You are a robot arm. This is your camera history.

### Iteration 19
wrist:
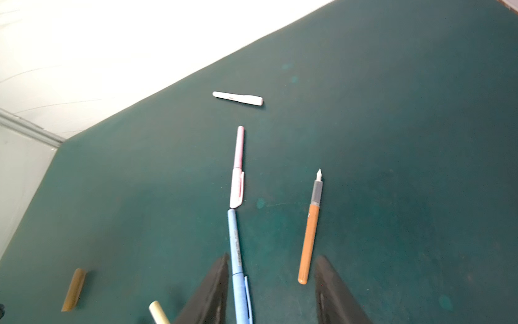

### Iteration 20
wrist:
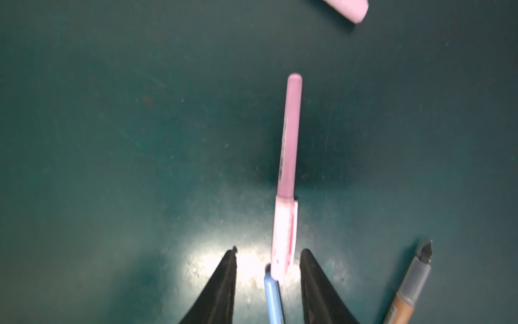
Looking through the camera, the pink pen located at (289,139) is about 0.128 m away.
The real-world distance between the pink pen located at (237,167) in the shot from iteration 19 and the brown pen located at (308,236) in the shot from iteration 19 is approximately 0.146 m.
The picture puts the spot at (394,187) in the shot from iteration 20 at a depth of 0.137 m.
